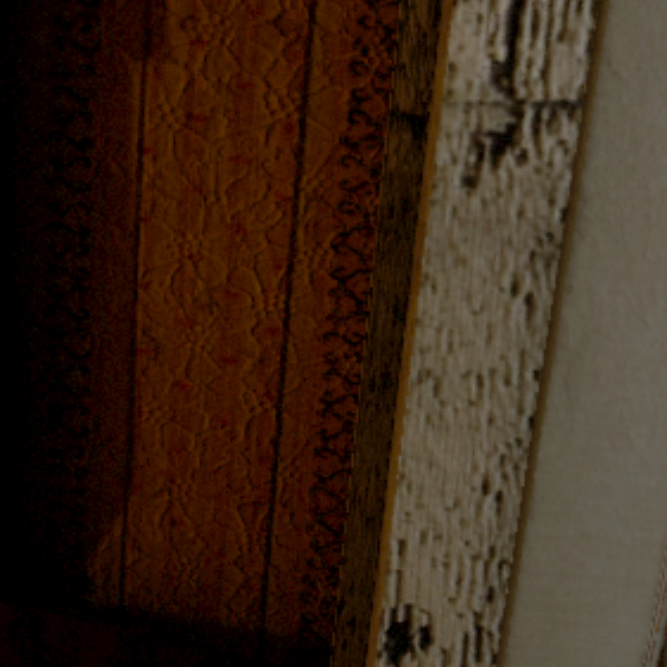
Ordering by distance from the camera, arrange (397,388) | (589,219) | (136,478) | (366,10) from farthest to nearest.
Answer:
1. (136,478)
2. (366,10)
3. (397,388)
4. (589,219)

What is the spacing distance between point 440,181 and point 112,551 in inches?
39.7

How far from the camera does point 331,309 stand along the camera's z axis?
1340mm

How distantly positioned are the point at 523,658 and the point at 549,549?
0.39ft

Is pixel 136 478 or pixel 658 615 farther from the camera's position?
pixel 136 478

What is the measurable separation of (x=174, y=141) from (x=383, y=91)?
0.36 meters

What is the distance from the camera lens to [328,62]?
4.27 ft

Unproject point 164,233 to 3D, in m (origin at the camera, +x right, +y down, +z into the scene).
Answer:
(-0.29, -0.16, 1.33)

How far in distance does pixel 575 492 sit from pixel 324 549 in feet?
2.48

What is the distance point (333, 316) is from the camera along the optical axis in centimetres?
134

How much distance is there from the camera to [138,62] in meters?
1.31

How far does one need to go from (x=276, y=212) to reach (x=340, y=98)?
8.3 inches

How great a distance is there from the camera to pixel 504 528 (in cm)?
76

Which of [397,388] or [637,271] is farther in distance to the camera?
[397,388]

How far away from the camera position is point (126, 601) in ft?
4.60

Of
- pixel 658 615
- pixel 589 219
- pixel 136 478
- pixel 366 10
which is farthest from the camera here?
pixel 136 478

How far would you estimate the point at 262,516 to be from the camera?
1379 millimetres

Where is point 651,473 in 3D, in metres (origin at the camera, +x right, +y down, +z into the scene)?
(0.30, 0.14, 0.71)

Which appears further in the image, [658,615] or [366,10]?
[366,10]

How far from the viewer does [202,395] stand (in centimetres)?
136

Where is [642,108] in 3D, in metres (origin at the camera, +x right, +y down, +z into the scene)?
(0.27, -0.19, 0.68)

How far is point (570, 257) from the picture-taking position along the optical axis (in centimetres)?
70

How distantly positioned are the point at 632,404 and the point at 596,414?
0.11ft
